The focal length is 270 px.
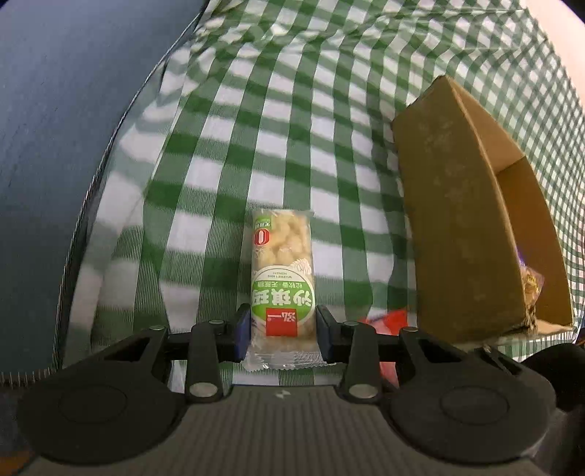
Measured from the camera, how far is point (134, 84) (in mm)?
170

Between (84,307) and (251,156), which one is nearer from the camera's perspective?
(84,307)

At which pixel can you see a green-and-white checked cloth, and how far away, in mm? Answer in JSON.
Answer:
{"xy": [293, 147], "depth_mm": 280}

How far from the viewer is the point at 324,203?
269mm

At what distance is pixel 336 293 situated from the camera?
23.3 centimetres

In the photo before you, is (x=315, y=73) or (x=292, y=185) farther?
(x=315, y=73)

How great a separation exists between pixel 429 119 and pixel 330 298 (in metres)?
0.28

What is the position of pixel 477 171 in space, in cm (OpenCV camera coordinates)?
(19.6, -7.5, 21.7)

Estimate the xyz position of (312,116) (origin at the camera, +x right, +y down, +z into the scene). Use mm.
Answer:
(35, -162, 314)

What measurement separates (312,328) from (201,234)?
0.389 feet

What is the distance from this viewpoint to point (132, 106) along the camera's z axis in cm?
17.3

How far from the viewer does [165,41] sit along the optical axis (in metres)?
0.20

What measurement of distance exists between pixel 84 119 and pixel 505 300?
0.33 m

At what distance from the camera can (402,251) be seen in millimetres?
283

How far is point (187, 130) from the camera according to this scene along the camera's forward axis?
0.777 feet

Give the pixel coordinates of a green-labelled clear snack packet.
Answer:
(282, 271)

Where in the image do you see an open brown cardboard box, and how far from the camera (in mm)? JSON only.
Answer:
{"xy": [457, 227], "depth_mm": 238}

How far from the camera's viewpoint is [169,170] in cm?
21.6

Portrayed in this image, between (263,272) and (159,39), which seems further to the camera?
(159,39)

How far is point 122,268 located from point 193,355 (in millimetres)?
117
